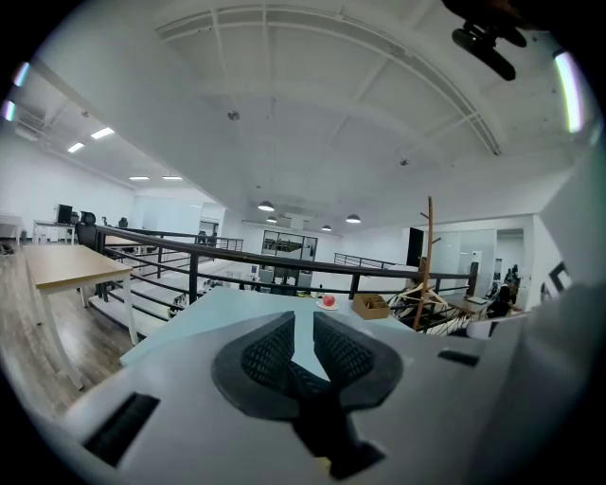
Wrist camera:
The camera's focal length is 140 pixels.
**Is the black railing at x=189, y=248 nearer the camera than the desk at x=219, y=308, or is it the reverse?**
The desk.

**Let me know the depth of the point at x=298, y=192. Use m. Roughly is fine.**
Around 5.6 m.

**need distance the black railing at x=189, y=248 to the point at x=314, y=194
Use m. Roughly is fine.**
Around 5.3 m.

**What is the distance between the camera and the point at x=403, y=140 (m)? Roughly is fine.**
Around 2.3 m.

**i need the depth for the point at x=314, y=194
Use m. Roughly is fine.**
Around 5.7 m.

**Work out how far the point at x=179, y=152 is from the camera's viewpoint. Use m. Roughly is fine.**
Around 1.8 m.

